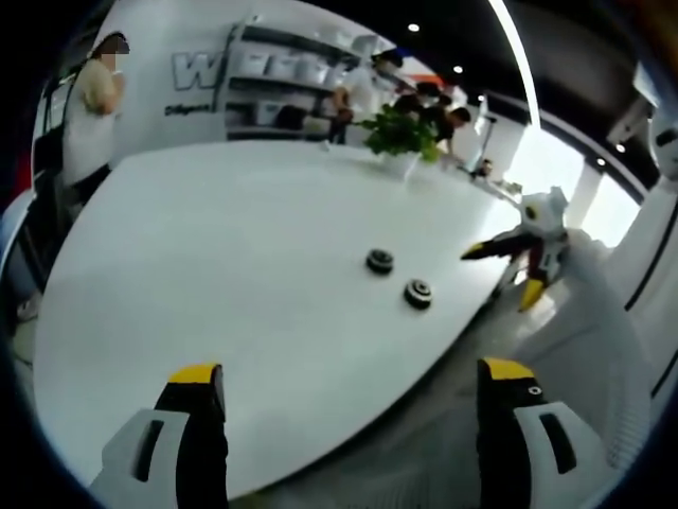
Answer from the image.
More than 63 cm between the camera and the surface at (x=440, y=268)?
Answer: No.
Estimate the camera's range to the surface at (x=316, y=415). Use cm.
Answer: Around 15.5 cm.
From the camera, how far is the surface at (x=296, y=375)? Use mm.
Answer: Depth: 181 mm.
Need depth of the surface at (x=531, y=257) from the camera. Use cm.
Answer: Maybe 25.6 cm.
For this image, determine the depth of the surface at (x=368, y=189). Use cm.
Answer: Looks like 65.9 cm.
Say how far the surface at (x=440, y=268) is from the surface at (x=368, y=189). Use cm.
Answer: Approximately 37.3 cm.
